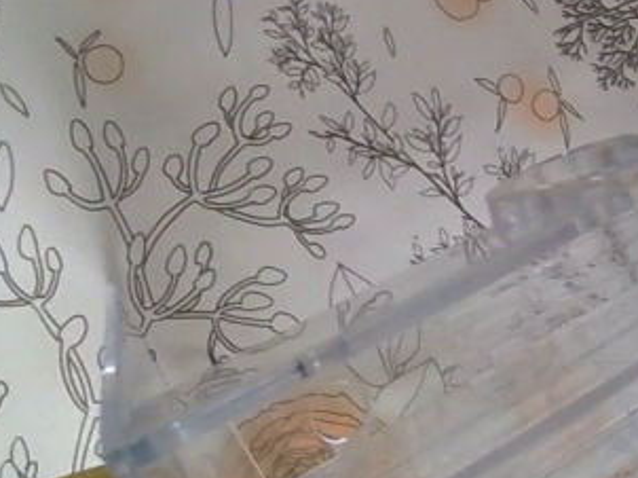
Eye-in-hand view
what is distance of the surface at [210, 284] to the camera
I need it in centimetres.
15.8
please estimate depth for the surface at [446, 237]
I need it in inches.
6.6
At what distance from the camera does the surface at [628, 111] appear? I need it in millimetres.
177
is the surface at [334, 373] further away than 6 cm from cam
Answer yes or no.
yes
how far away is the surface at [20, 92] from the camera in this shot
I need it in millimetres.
149
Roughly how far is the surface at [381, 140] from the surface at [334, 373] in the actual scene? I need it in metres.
0.046
